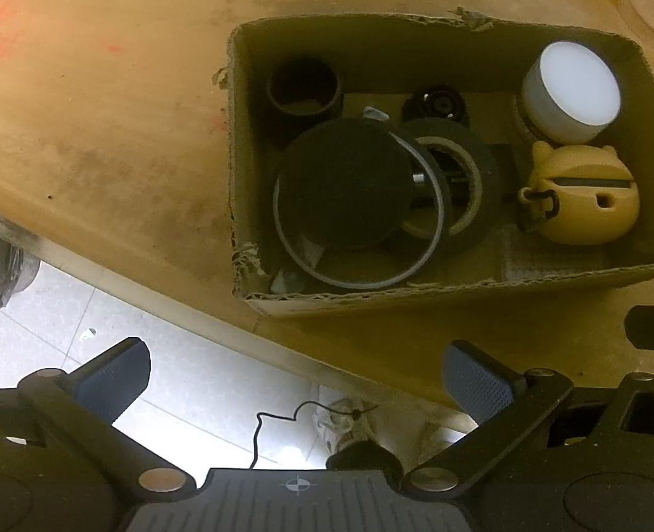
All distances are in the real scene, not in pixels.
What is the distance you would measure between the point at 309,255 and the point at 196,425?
807 mm

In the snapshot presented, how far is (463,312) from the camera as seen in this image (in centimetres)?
24.6

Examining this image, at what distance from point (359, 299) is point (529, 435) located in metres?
0.11

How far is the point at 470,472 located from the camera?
2.56 inches

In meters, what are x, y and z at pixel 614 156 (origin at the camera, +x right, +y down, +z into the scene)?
(0.162, -0.058, 0.215)

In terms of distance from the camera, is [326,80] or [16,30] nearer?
[326,80]

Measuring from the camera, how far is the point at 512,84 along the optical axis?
0.828ft

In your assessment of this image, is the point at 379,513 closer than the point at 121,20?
Yes

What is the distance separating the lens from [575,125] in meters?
0.20

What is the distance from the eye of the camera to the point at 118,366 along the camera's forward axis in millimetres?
116

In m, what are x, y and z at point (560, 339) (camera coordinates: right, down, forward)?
(0.139, 0.045, 0.246)

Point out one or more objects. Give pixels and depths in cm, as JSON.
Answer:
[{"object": "small black cap", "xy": [436, 107], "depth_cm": 24.2}, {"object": "white-topped round container", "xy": [573, 86], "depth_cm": 20.3}, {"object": "black cup", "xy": [304, 89], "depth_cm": 22.0}, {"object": "tan bear-shaped case", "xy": [585, 196], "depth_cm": 20.4}, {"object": "cardboard box", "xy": [238, 171], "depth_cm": 18.2}, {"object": "black disc", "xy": [344, 191], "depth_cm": 19.0}]

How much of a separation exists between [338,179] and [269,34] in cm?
8.1

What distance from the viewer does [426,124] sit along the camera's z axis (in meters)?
0.22

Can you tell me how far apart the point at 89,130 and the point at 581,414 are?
0.29 meters

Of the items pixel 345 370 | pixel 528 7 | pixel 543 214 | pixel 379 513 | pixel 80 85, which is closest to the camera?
pixel 379 513

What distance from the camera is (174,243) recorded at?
247mm

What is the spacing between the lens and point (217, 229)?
0.818ft
